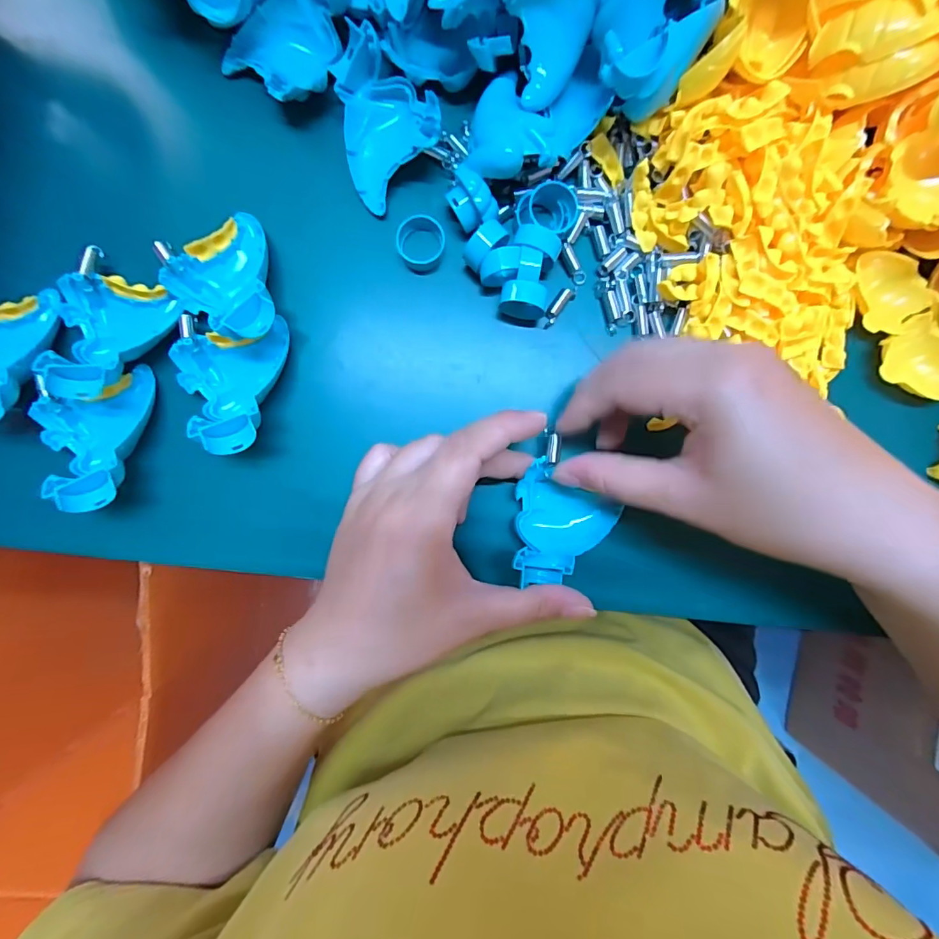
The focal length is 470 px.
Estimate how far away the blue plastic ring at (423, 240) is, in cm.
25.7
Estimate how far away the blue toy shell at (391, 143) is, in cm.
24.1
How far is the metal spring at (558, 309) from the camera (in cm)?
25.9
